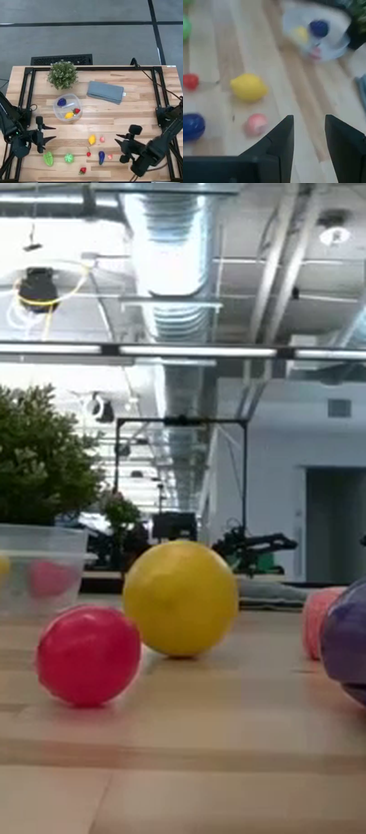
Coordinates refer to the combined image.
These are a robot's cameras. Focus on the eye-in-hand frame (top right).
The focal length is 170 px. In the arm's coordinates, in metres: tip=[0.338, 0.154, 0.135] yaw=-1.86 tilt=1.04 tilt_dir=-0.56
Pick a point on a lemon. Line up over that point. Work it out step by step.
Lemon: at (249, 87)
Where the gripper would land: (255, 166)
Offset right in the image ≈ -0.032 m
Offset up in the image ≈ 0.103 m
Image right, in the arm's axes = (cos(yaw), sin(yaw)) = (cos(-1.86), sin(-1.86)) = (-0.285, -0.958)
Image up, in the arm's axes = (-sin(yaw), cos(yaw)) = (0.958, -0.285)
Move = offset right × image right + offset up × image up = -0.032 × (-0.285, -0.958) + 0.103 × (0.958, -0.285) = (0.108, 0.001) m
Goal = tip + move = (0.338, 0.154) + (0.108, 0.001) = (0.446, 0.155) m
Distance to move = √(0.108² + 0.001²) = 0.108 m
Already lined up (within 0.02 m)? 0.108 ≥ 0.02, so no
